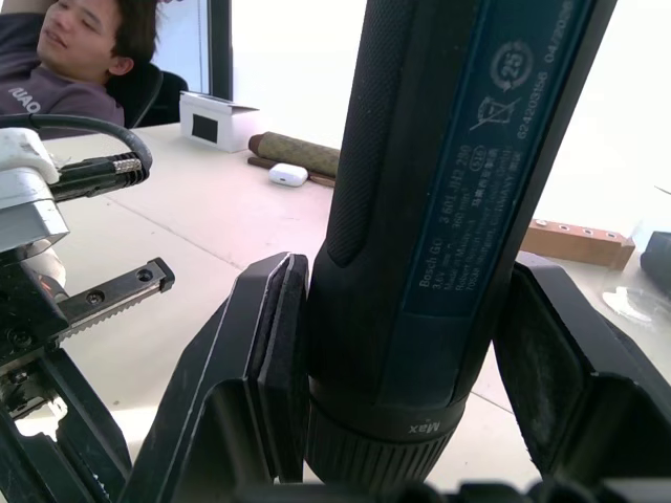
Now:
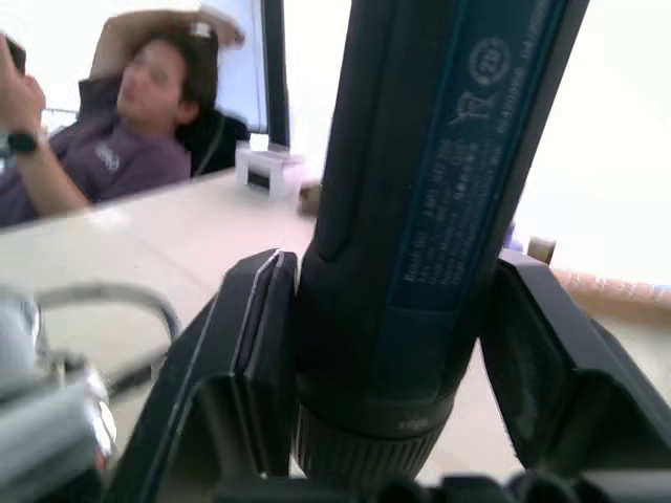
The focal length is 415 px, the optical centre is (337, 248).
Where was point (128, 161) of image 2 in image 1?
[50, 109]
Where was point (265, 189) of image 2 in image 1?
[213, 138]
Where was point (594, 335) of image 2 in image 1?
on the gripper
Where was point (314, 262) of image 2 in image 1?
on the gripper
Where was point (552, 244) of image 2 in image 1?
hidden
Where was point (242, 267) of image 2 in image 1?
on the gripper
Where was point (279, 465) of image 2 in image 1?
on the gripper
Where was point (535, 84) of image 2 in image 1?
on the gripper
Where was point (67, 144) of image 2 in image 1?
out of view
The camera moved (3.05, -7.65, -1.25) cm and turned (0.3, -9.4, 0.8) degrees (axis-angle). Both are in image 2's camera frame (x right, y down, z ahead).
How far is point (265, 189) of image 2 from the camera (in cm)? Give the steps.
Same point in image 1: (213, 138)
Lens distortion: small
Corrected for the turn = (213, 138) rotated by (-0.3, 9.4, -0.8) degrees = (283, 145)
Disparity in y = 145 − 189 = -44 px
Pixels from centre = 145 − 248 = -103 px
Depth = (focal length × move down − pixels from centre × move ahead) / disparity = (415 × (-7.65) − (-103) × (-1.25)) / (-44) = (-3174.75 − 128.75) / (-44) = -3303.5 / (-44) = 75.1 cm
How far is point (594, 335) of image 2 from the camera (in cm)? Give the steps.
Same point in image 1: it moves with the camera, so can't triangulate
Depth by eye ≈ 6.1 cm
